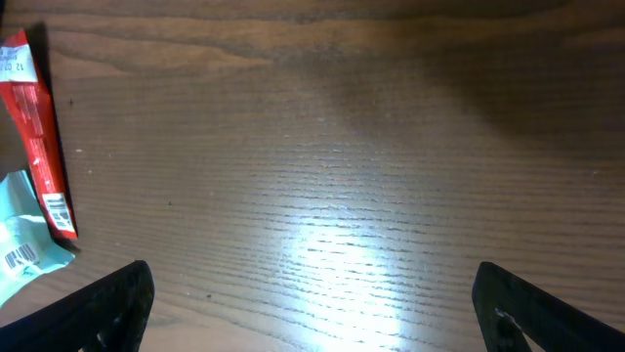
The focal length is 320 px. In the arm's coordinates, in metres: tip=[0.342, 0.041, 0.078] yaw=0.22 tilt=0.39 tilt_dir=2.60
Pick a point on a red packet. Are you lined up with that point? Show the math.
Red packet: pixel (24, 93)
Spot straight below the gripper: (355, 212)
Offset right in the picture ≈ -0.234 m
Offset up in the picture ≈ 0.070 m
Picture right, in the arm's axes = (cos(yaw), sin(yaw)) = (cos(0.22), sin(0.22)) = (0.976, 0.218)
Picture up, in the arm's axes = (-sin(yaw), cos(yaw)) = (-0.218, 0.976)
Move = offset right · picture right + offset up · picture up = -0.234 · (0.976, 0.218) + 0.070 · (-0.218, 0.976) = (-0.244, 0.017) m
Goal = tip + move = (0.342, 0.041) + (-0.244, 0.017) = (0.098, 0.058) m
Distance to move = √((-0.244)² + 0.017²) = 0.245 m
Lined up (within 0.02 m)? 0.245 ≥ 0.02, so no
